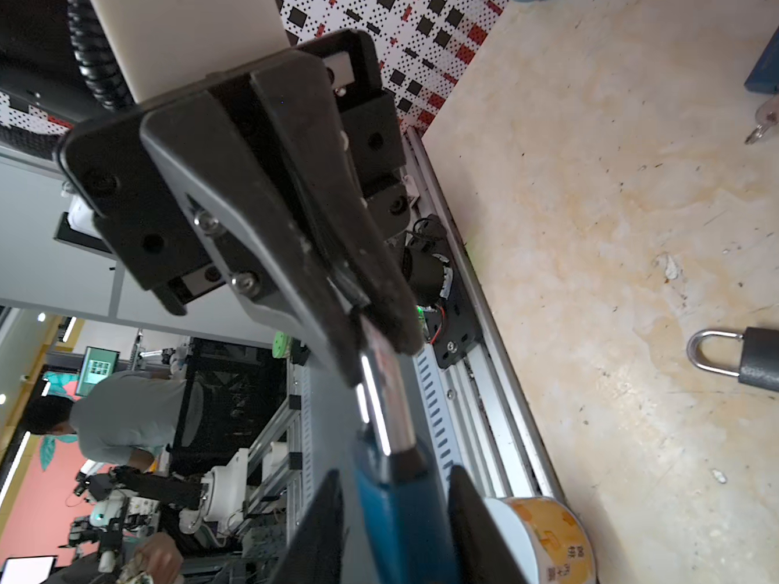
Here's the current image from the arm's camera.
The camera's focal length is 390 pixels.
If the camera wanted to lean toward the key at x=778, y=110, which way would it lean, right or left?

right

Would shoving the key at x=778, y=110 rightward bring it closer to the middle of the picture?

no

